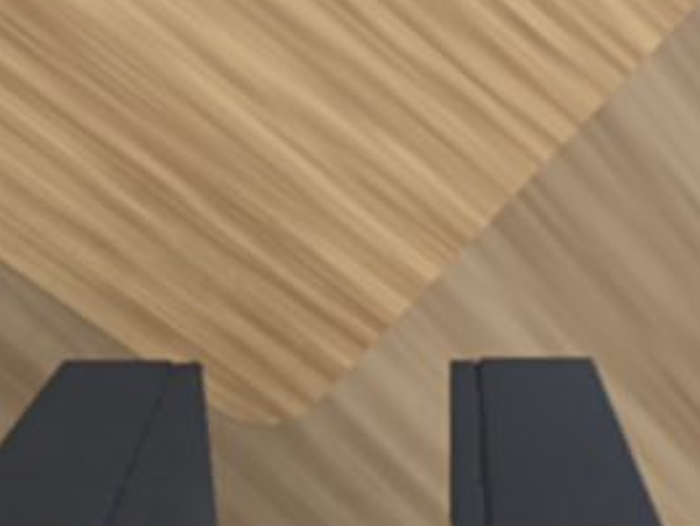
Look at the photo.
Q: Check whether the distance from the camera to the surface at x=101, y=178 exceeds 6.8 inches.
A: yes
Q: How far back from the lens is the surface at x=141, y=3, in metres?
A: approximately 0.22 metres
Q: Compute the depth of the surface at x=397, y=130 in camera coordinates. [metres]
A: approximately 0.23 metres
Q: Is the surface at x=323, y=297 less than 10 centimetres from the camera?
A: no
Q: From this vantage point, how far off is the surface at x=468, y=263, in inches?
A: approximately 10 inches
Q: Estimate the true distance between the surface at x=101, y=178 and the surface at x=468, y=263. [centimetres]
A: approximately 7 centimetres
